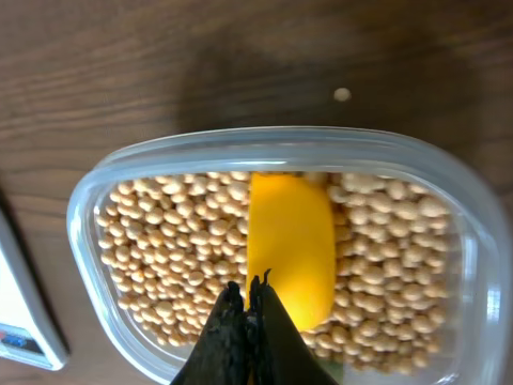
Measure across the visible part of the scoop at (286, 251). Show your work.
True span: about 3.2 cm
Edge pixels: (248, 251), (335, 251)
Span in pixels = 335 - 248 = 87 px
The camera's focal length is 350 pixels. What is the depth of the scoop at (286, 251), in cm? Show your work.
Distance from the camera = focal length * true span / span in pixels = 350 * 3.2 / 87 = 12.9 cm
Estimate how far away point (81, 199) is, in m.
0.141
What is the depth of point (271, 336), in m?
0.070
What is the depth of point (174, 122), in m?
0.194
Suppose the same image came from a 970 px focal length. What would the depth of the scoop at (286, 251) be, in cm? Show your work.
Distance from the camera = focal length * true span / span in pixels = 970 * 3.2 / 87 = 35.7 cm
